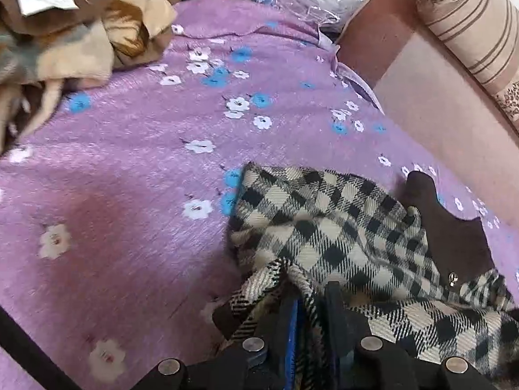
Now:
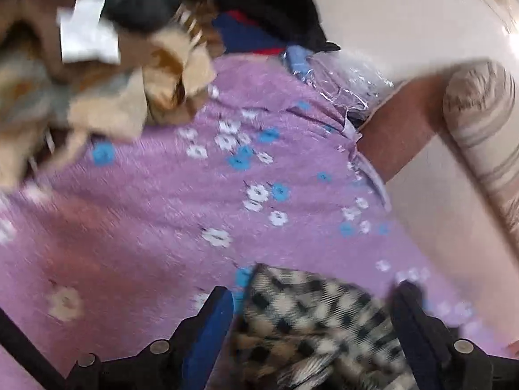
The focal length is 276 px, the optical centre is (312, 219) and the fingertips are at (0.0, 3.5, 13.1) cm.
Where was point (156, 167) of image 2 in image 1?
[132, 101]
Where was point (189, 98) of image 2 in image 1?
[154, 38]
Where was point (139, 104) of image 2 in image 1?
[104, 45]
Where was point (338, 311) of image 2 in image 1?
[343, 202]
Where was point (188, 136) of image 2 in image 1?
[159, 69]
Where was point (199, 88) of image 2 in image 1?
[162, 26]
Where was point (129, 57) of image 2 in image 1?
[86, 6]
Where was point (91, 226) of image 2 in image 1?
[73, 163]
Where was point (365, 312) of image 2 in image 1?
[371, 201]
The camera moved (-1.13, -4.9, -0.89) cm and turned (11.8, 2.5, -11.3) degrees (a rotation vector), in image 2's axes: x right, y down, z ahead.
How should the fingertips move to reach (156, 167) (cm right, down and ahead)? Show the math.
Match in image 1: (132, 101)
Lens distortion: too large to triangulate
Estimated depth ≈ 21.1 cm
Right of the camera ≈ -13.6 cm
Down from the camera ≈ -4.5 cm
Offset = (right, down, depth) - fingertips = (-13.6, -4.5, 21.1) - (0.0, 3.5, 13.1) = (-13.6, -8.0, 8.0) cm
Between the fingers? no
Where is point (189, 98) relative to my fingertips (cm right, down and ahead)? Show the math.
Match in image 1: (154, 38)
Lens distortion: too large to triangulate
Estimated depth ≈ 25.5 cm
Right of the camera ≈ -13.3 cm
Down from the camera ≈ -12.9 cm
Offset = (right, down, depth) - fingertips = (-13.3, -12.9, 25.5) - (0.0, 3.5, 13.1) = (-13.3, -16.4, 12.4) cm
Between the fingers? no
